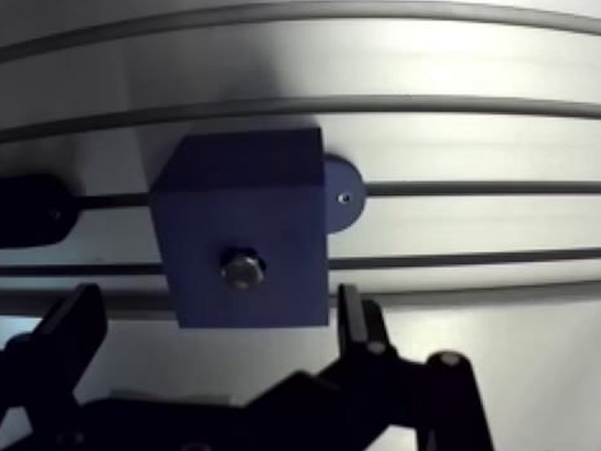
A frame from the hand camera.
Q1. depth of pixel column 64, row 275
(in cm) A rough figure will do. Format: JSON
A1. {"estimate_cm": 31}

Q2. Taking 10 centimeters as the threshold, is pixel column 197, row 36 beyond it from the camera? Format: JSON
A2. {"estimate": true}

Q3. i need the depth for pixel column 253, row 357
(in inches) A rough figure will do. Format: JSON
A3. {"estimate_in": 13}

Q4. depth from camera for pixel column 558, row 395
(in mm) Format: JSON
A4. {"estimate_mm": 348}

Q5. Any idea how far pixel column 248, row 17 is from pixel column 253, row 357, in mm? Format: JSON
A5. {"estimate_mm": 221}

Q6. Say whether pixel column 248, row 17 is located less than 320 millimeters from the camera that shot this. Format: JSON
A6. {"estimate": true}

